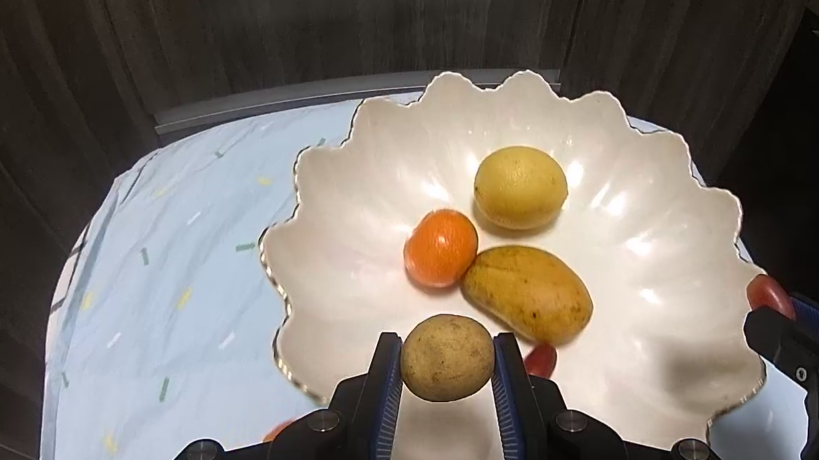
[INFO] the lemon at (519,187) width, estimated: 2.4 inches
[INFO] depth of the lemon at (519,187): 9.5 inches
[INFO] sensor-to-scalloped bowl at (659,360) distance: 8.5 inches
